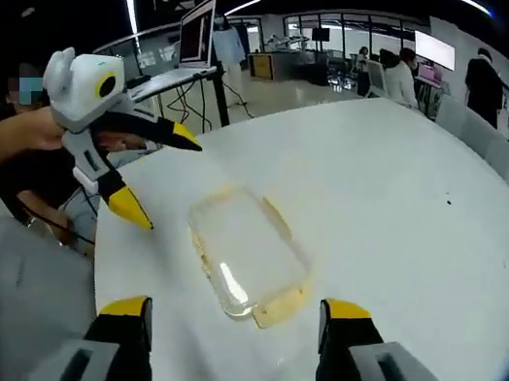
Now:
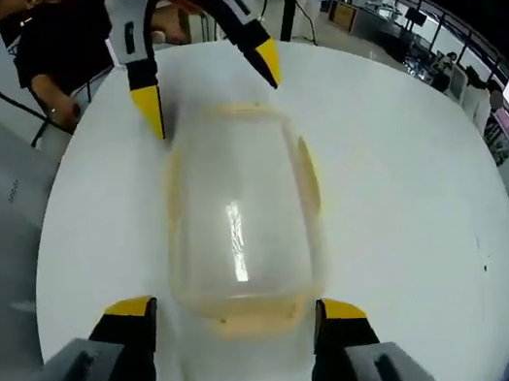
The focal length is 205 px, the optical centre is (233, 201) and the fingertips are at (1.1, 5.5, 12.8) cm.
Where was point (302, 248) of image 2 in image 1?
[289, 256]
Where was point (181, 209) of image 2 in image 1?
[210, 263]
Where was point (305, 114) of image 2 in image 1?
[261, 178]
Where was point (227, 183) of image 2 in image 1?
[229, 240]
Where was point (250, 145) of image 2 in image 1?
[233, 213]
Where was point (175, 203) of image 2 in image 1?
[202, 261]
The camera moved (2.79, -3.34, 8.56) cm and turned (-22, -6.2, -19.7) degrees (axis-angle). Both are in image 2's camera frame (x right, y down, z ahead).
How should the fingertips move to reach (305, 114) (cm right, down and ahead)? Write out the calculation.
Match in image 1: (261, 178)
Lens distortion: too large to triangulate
Depth ≈ 20.5 cm
Right of the camera ≈ 8.1 cm
Down from the camera ≈ -9.8 cm
Offset = (right, down, depth) - fingertips = (8.1, -9.8, 20.5) - (1.1, 5.5, 12.8) = (7.0, -15.3, 7.7) cm
Between the fingers? no
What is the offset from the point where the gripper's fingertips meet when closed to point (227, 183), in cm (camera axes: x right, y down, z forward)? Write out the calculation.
Match in image 1: (229, 240)
Lens distortion: small
With the camera's turn undone = (229, 240) rotated by (22, 6.2, 19.7) degrees = (252, 162)
Disparity in x = 252 - 227 = 25 px
Pixels from centre = 252 - 233 = 19 px
Depth = (focal length * move right - pixels from centre * move ahead) / disparity = (205 * 2.79 - 19 * 8.56) / 25 = (571.95 - 162.64) / 25 = 409.31 / 25 = 16.4 cm
Right of the camera = (x - centre x) * depth / focal length = (227 - 233) * 16.4 / 205 = -0.5 cm
Down from the camera = (y - centre y) * depth / focal length = (183 - 201) * 16.4 / 205 = -1.4 cm
Offset = (right, down, depth) - fingertips = (-0.5, -1.4, 16.4) - (1.1, 5.5, 12.8) = (-1.6, -6.9, 3.6) cm
Between the fingers? no
